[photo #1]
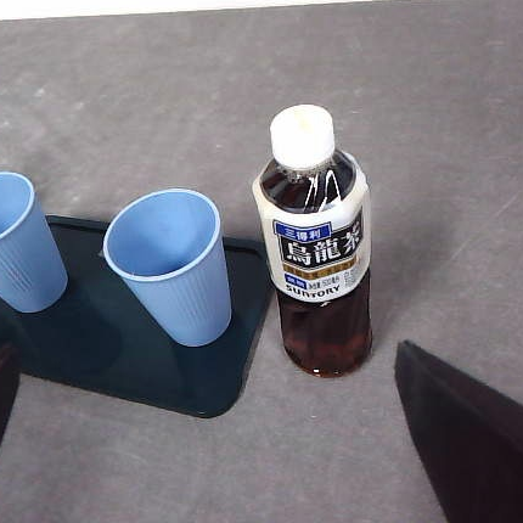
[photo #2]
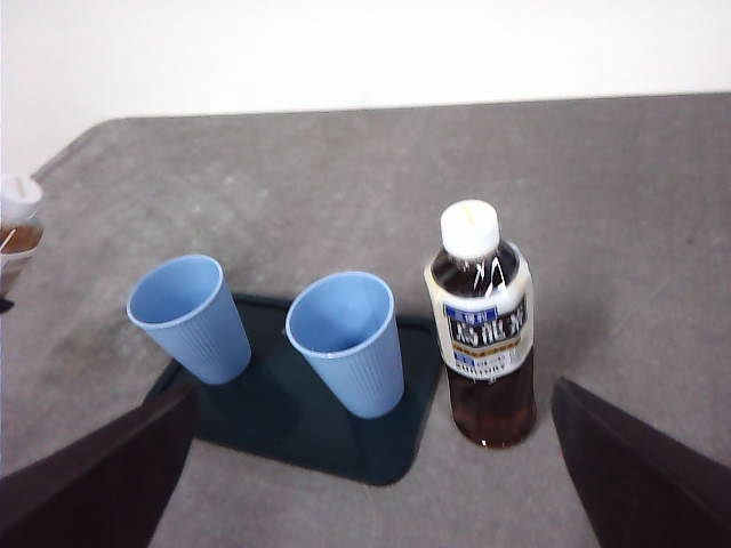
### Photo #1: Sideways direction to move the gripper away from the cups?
right

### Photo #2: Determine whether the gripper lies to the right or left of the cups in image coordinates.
right

